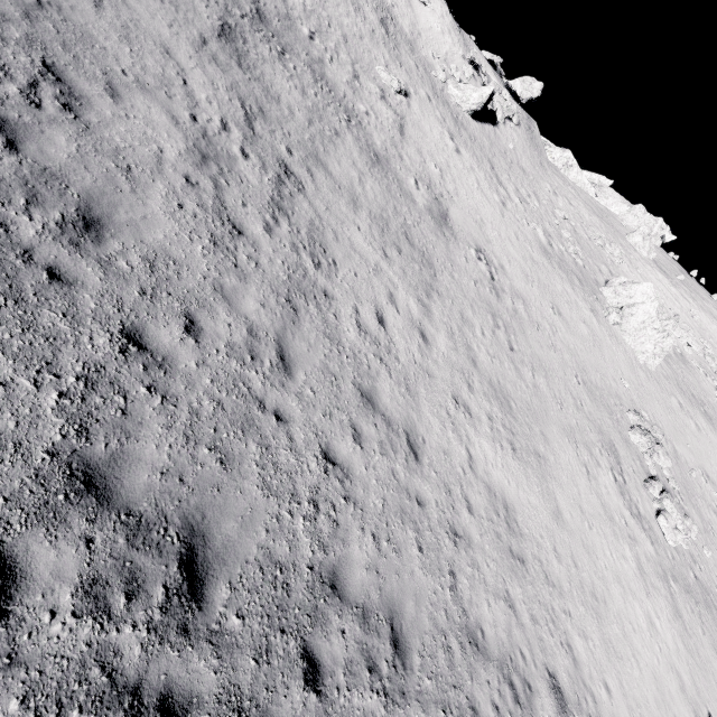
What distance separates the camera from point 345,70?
1802cm

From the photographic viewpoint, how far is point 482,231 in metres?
19.7

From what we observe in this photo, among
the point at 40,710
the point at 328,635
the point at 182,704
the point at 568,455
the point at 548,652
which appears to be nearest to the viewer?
the point at 40,710

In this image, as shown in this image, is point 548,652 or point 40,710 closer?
point 40,710

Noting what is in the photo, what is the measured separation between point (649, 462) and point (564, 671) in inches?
492

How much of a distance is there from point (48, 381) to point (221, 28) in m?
14.1

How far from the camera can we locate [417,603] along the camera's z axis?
723 cm

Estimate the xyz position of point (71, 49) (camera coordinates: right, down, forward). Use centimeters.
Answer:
(-600, -644, 748)

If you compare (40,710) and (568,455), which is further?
(568,455)

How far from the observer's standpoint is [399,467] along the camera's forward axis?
868 cm

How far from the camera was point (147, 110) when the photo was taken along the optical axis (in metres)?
8.30

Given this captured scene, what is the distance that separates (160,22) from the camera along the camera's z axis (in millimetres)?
10133

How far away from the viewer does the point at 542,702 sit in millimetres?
8281

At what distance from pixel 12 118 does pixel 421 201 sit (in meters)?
14.5

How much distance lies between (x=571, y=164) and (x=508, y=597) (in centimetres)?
5120

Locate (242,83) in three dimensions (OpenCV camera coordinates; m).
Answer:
(-3.83, -9.08, 11.84)

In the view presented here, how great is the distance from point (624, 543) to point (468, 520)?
8832mm

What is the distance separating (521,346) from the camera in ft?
52.7

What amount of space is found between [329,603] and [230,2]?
19.4 meters

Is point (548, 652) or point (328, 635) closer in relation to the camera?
point (328, 635)

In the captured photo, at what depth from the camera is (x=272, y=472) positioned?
637cm

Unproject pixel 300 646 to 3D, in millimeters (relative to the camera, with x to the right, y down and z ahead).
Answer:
(-864, 4319, 5367)

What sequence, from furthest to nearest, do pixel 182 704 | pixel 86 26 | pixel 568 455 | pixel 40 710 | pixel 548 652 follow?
1. pixel 568 455
2. pixel 548 652
3. pixel 86 26
4. pixel 182 704
5. pixel 40 710
